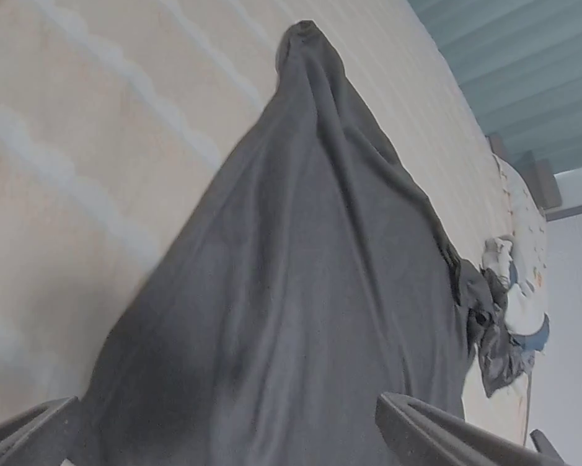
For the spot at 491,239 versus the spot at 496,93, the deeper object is the spot at 496,93.
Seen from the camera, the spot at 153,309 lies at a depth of 142 millimetres.
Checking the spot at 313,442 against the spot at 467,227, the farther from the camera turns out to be the spot at 467,227.
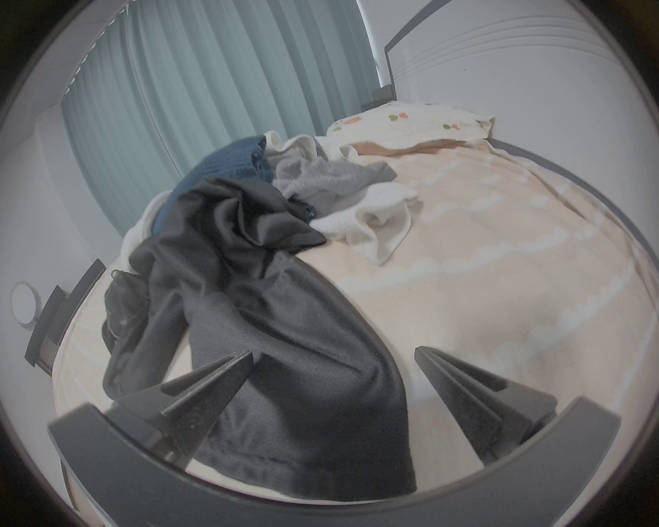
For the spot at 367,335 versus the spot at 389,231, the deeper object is the spot at 389,231.
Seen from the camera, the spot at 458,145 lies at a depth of 307 millimetres.
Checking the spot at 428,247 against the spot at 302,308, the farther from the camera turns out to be the spot at 428,247.
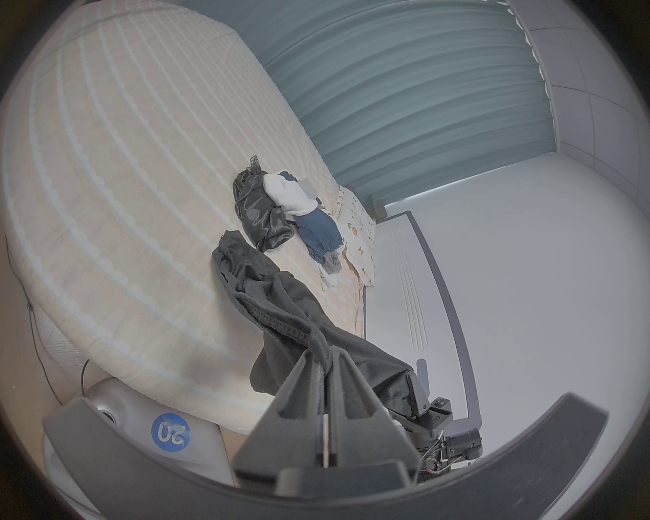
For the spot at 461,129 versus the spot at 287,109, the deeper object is the spot at 461,129.
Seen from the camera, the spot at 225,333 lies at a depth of 282 millimetres.
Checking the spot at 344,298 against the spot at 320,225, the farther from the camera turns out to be the spot at 344,298.
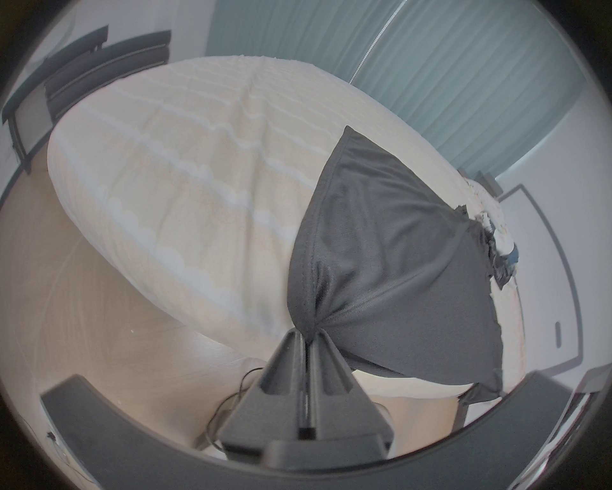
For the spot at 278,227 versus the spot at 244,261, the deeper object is the spot at 278,227.
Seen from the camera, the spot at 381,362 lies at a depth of 134 millimetres.
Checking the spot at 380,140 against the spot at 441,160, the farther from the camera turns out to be the spot at 441,160.
